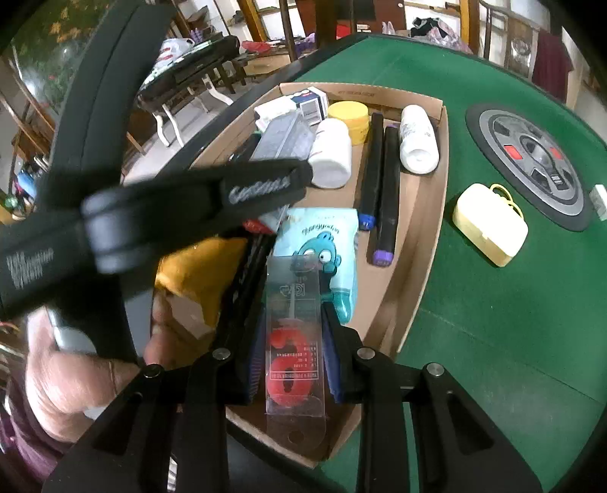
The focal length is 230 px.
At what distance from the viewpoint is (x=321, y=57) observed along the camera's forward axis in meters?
0.351

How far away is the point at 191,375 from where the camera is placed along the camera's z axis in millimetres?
64

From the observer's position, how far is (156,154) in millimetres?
1786

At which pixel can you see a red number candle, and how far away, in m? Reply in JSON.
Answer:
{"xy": [292, 364], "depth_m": 0.096}

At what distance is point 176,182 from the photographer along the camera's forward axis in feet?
0.149

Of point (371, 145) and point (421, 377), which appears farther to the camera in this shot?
point (371, 145)

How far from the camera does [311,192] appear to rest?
0.588ft

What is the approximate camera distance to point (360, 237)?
0.153 m

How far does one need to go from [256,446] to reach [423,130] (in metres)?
0.256

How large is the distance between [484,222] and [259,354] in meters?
0.158

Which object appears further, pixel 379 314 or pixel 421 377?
pixel 379 314

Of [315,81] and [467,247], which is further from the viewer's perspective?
[315,81]

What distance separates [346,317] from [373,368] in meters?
0.053

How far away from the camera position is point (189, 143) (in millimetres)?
284

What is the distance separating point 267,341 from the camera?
10.3 cm

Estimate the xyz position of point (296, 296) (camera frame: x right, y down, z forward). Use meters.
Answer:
(0.002, 0.023, 0.114)

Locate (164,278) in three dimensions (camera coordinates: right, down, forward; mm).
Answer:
(-88, 19, 146)

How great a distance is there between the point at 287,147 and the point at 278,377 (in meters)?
0.137
